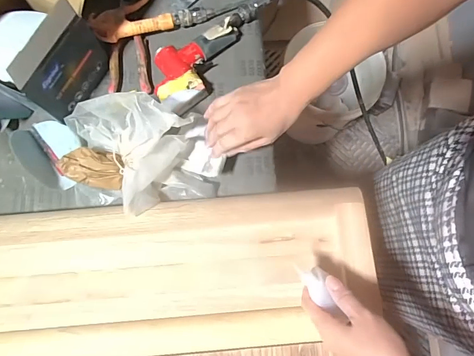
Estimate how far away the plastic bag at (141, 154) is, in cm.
47.2
